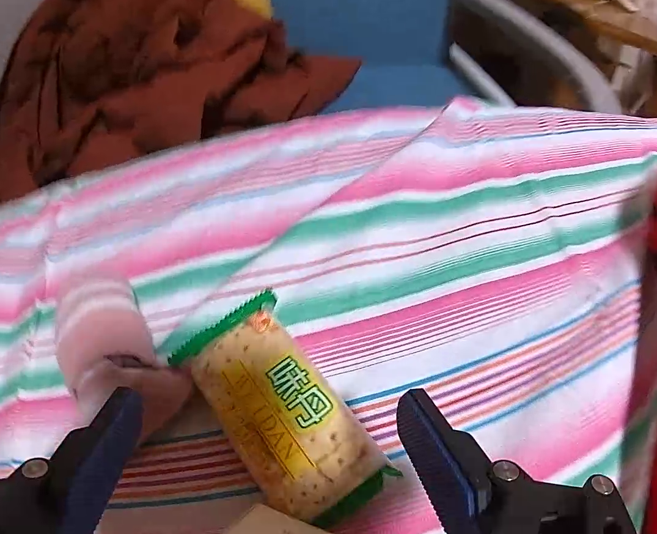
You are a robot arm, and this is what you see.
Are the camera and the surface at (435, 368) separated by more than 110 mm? yes
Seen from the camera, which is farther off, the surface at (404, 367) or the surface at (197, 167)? the surface at (197, 167)
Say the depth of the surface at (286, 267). 197 mm
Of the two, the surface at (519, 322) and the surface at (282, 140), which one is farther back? the surface at (282, 140)
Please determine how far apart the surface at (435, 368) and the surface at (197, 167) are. 209 mm
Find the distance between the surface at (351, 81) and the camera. 633 mm
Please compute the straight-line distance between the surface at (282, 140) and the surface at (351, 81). 449 mm
